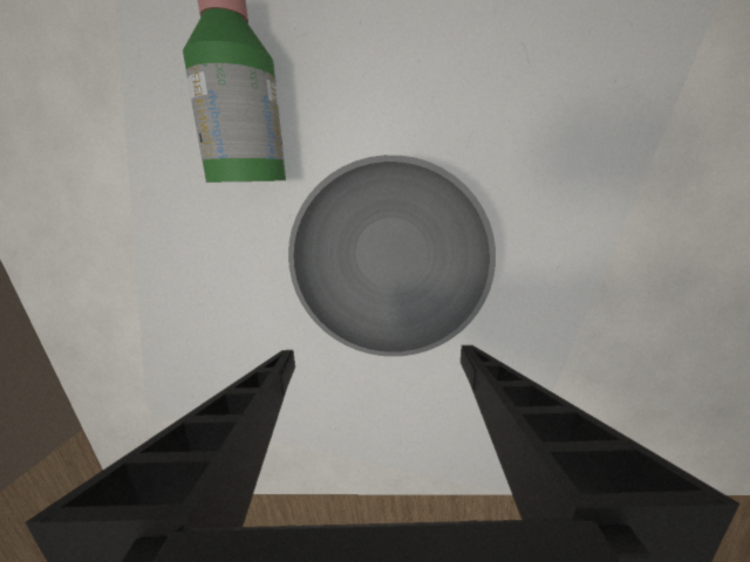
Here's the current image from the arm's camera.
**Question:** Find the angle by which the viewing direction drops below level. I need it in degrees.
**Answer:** 71

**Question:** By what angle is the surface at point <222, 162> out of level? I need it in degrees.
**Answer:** 4

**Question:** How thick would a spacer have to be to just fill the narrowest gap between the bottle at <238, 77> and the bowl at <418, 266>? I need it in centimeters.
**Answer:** 2.5

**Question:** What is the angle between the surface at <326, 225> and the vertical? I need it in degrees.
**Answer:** 56

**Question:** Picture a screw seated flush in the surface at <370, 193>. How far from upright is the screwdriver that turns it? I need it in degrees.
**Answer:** 28

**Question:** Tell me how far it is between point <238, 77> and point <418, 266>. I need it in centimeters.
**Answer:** 18.8

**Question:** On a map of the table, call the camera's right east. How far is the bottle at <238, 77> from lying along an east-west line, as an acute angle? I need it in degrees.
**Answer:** 89

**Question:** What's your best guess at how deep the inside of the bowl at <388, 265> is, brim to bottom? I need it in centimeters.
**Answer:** 4.0

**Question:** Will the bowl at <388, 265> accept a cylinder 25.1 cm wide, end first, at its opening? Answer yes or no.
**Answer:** no

